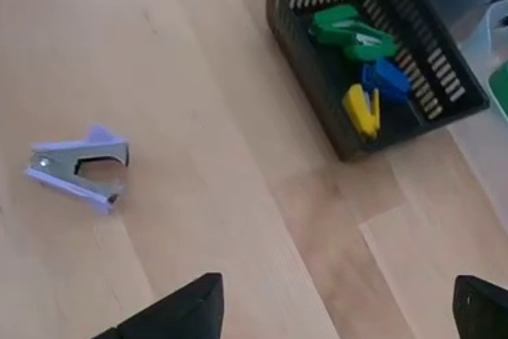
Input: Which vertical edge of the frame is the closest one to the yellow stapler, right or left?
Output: Right.
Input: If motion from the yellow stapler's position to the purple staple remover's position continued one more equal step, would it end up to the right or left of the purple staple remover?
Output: Left.
